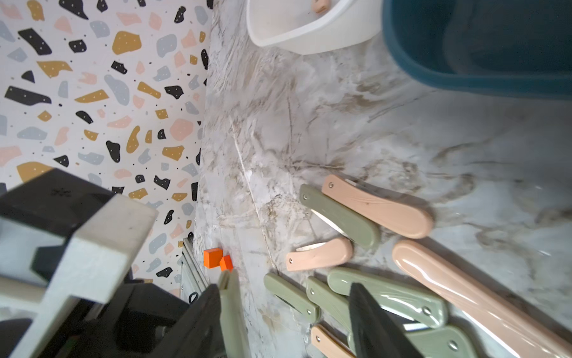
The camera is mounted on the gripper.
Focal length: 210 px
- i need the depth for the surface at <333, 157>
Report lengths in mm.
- ~224 mm
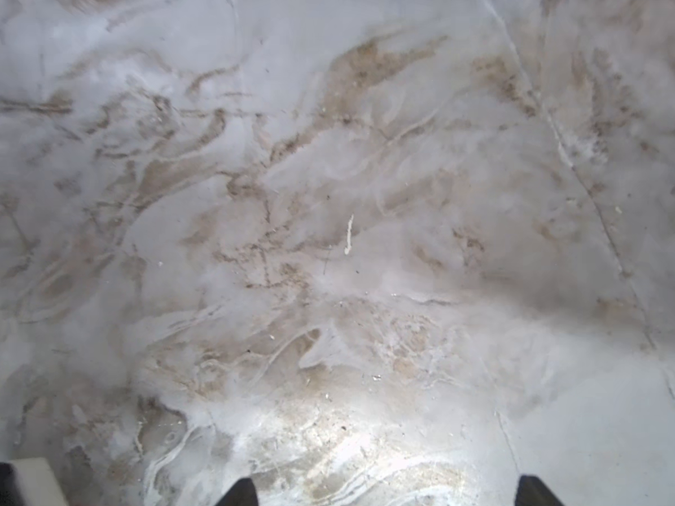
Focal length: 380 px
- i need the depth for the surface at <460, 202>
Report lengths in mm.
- ~169 mm
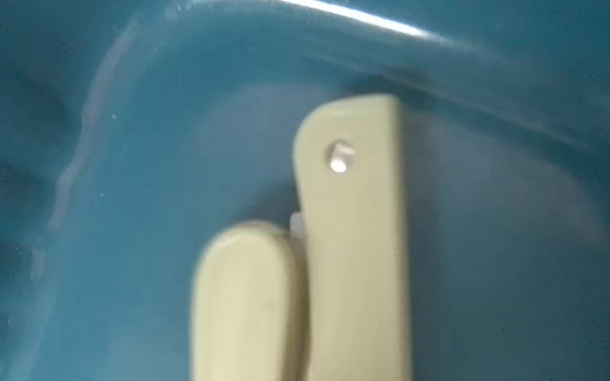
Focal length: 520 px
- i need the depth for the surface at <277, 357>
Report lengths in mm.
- ~92 mm
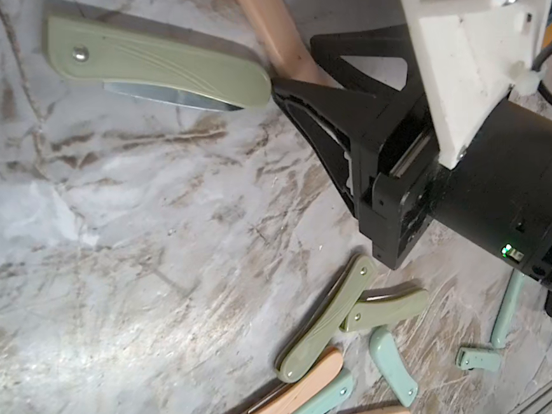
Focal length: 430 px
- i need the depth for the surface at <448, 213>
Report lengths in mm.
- ~171 mm
